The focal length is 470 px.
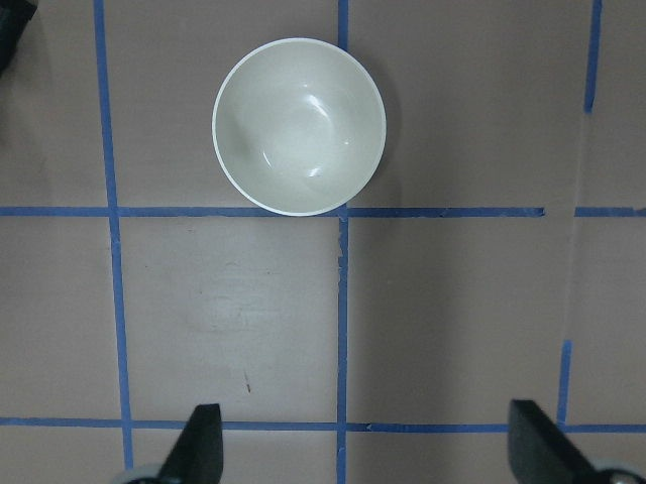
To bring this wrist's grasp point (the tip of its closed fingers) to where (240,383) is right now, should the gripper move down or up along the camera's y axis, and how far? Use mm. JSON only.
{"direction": "down", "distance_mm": 96}

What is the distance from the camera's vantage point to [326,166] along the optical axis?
47.4cm

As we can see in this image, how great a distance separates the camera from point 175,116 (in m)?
0.475

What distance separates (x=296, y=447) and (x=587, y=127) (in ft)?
1.496

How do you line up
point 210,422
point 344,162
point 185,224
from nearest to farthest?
point 210,422 < point 344,162 < point 185,224

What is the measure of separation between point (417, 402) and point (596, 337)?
0.202 meters

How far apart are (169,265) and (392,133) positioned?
270mm

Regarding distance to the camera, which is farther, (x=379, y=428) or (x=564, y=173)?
(x=379, y=428)

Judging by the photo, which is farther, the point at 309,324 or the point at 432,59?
the point at 309,324

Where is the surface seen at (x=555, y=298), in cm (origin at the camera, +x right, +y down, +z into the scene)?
(24.2, 5.8, 49.2)

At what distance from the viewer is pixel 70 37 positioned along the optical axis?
0.463 m

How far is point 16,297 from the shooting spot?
50.4 centimetres

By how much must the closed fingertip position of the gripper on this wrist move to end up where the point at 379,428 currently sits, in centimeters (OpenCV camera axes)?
(4.7, 14.7, 35.8)

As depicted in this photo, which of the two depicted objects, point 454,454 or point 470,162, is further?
point 454,454

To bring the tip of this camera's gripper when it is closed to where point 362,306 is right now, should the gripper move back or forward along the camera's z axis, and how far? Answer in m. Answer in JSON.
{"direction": "forward", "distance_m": 0.338}

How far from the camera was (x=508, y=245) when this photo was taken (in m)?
0.485

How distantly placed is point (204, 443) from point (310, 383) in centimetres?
39.9

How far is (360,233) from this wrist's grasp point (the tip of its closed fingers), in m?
0.336

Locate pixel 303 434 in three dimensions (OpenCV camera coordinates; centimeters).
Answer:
(-2.5, 21.2, 52.1)

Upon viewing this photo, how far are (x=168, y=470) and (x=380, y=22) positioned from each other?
449 millimetres

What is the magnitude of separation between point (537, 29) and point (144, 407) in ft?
1.864

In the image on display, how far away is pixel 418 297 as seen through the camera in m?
0.496

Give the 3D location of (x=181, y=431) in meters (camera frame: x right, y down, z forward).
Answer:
(-0.162, 0.210, 0.523)

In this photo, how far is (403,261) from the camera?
49.1 cm

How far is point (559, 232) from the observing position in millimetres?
482

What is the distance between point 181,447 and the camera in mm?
119

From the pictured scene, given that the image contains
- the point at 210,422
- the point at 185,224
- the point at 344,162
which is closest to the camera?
the point at 210,422
